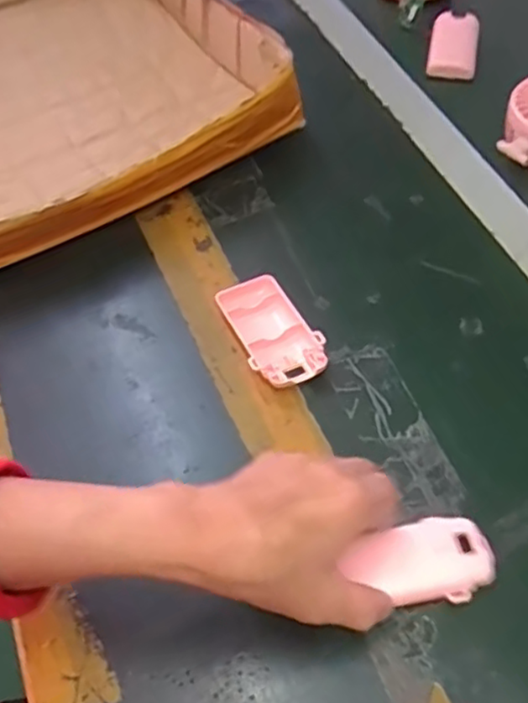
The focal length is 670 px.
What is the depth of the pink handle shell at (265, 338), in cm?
46.7
